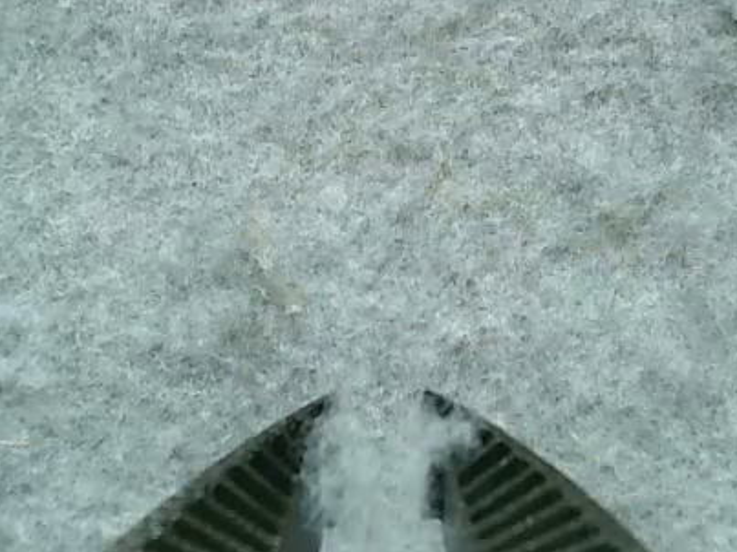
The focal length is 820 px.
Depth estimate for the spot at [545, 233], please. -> Roughly 7 in.
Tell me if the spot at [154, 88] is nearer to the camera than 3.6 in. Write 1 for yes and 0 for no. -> 0
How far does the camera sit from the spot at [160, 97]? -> Somewhere near 7 in.
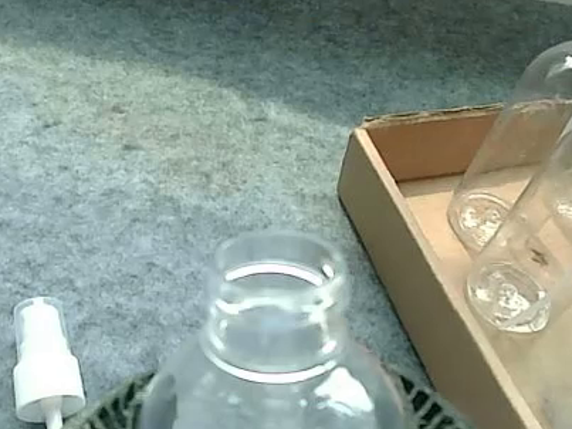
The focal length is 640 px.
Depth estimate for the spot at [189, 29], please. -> Roughly 15 in.
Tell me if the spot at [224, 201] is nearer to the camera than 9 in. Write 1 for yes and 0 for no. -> 0
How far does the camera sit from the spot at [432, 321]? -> Somewhere near 10 in.
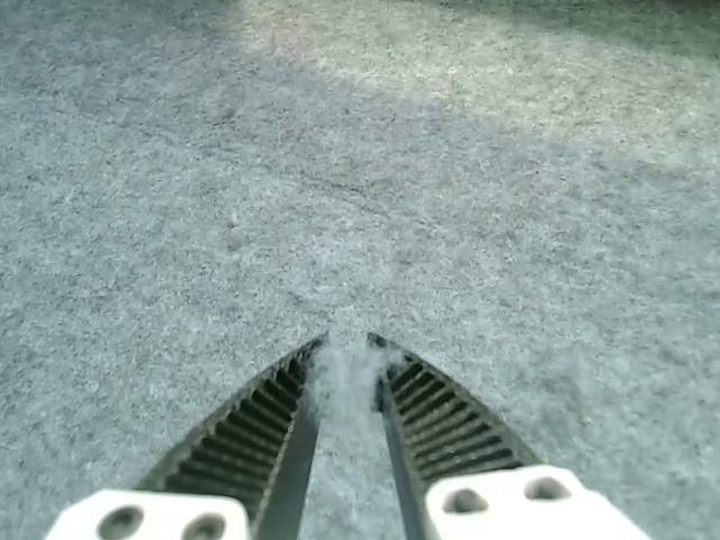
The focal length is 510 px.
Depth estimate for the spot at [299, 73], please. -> Roughly 11 in.
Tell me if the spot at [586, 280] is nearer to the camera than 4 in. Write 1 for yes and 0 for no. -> 0
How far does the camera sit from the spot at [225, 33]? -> Somewhere near 13 in.
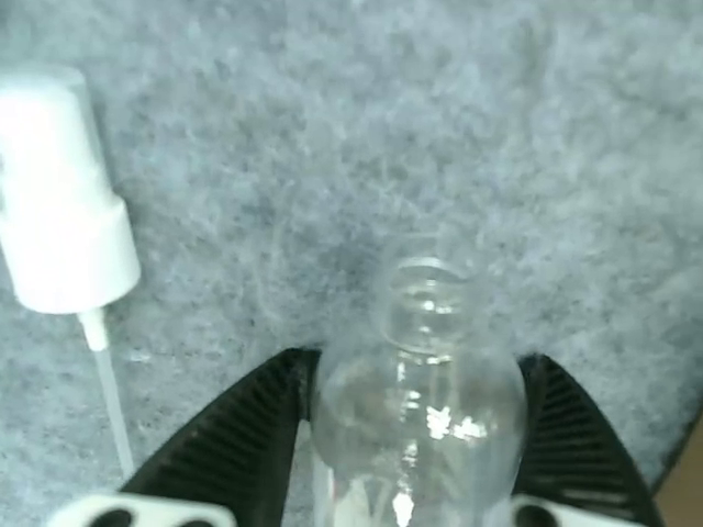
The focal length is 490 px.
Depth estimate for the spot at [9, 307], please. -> Roughly 5 in.
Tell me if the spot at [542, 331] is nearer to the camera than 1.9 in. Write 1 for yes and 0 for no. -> 0
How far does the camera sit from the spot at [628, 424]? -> Somewhere near 5 in.
